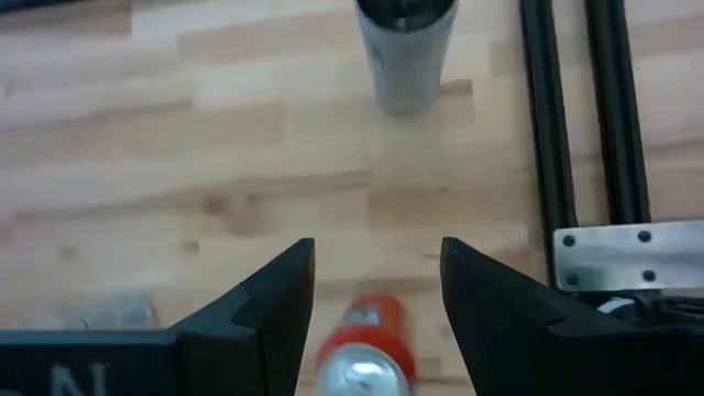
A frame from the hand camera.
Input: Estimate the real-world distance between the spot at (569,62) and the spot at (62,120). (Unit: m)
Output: 0.527 meters
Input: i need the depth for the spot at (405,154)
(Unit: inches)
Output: 13.2 inches
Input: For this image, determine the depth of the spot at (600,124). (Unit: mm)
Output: 311 millimeters
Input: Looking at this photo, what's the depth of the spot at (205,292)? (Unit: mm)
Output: 361 millimeters
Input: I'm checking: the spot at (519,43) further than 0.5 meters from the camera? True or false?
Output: False
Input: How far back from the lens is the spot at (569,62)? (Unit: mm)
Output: 318 millimeters
